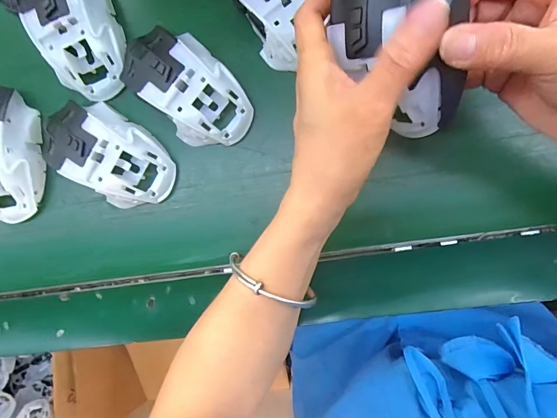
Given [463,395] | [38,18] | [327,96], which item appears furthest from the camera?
[38,18]

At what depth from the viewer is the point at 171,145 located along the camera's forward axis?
31.0 cm

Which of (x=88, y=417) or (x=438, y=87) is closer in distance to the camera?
(x=438, y=87)

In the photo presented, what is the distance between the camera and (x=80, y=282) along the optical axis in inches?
13.09

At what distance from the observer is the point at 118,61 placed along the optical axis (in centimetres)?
29.8

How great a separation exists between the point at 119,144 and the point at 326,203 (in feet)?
0.580

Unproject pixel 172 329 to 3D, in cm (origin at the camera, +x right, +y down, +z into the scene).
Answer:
(-8.8, 10.1, 30.0)

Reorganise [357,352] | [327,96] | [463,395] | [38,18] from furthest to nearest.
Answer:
1. [357,352]
2. [38,18]
3. [463,395]
4. [327,96]

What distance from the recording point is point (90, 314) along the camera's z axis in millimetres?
309

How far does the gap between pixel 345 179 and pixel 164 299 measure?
0.196 meters

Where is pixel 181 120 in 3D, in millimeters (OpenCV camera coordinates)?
(-74, -68, 276)

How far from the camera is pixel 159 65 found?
0.269 metres

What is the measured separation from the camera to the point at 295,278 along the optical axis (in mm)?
230

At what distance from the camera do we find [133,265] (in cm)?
32.5

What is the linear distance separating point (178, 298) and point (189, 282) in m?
0.015

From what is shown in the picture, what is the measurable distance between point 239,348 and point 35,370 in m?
0.702

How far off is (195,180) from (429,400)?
232 mm

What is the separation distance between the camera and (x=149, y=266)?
1.062ft

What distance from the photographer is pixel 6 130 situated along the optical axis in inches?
11.55

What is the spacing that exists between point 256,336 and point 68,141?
204 mm

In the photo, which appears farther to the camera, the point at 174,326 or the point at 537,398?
the point at 174,326

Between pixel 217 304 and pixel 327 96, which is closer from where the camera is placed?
pixel 327 96

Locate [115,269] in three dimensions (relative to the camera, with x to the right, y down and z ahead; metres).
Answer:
(-0.149, 0.055, 0.328)
